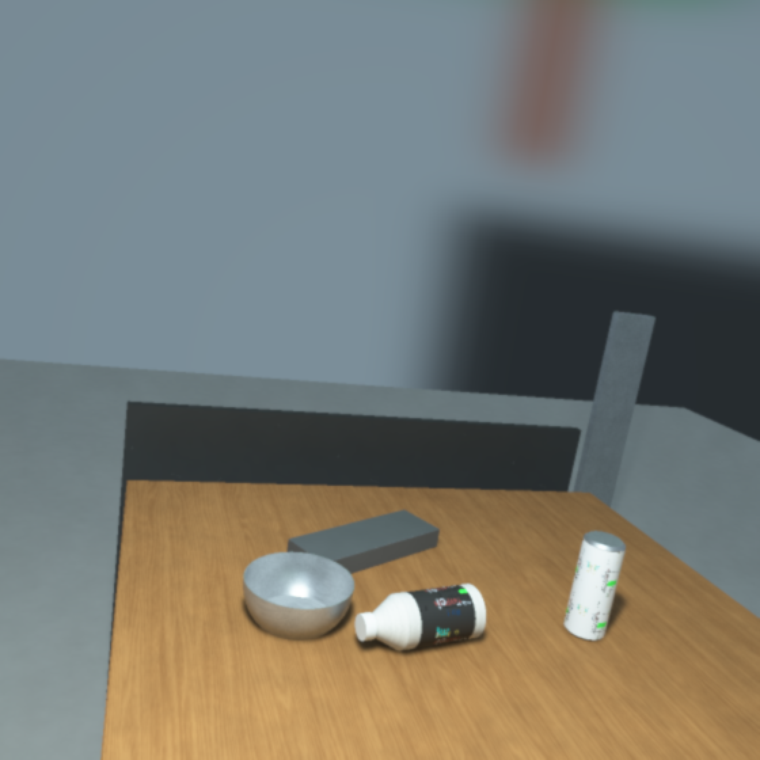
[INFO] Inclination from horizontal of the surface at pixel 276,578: 66°
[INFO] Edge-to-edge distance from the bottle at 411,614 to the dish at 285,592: 17 mm
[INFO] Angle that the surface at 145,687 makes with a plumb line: 90°
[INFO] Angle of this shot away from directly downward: 77°
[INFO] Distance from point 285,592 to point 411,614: 188 mm
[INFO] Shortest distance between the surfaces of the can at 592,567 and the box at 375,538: 237 mm
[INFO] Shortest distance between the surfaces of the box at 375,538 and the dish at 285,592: 27 mm
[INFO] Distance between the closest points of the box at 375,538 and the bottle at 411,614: 123 mm
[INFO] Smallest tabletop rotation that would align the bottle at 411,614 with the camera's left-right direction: 27°
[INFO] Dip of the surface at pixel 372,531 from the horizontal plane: 0°
